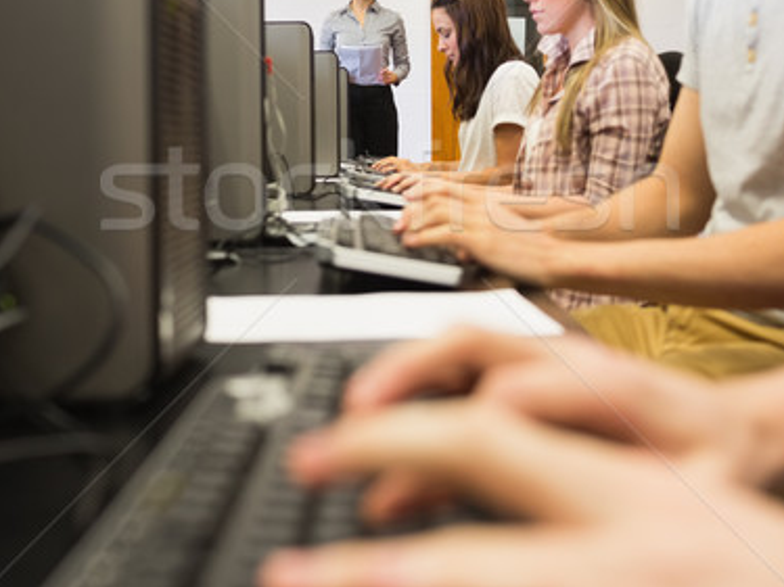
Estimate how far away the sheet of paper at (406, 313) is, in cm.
77.4
